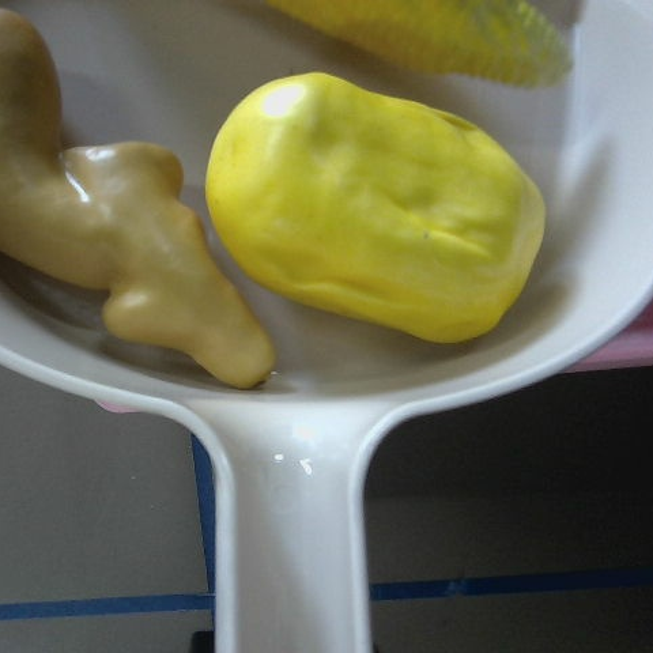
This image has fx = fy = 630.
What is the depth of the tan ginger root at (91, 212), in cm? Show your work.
Physical span ≈ 4.7 cm
Edge pixels: (38, 271), (154, 144)
Apparent span = √((154 − 38)² + (271 − 144)²) = 172 px
Depth = focal length × physical span ÷ apparent span = 630 × 4.7 ÷ 172 = 17.2 cm
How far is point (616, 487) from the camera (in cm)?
34.0
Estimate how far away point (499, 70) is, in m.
0.21
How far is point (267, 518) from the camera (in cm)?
12.4
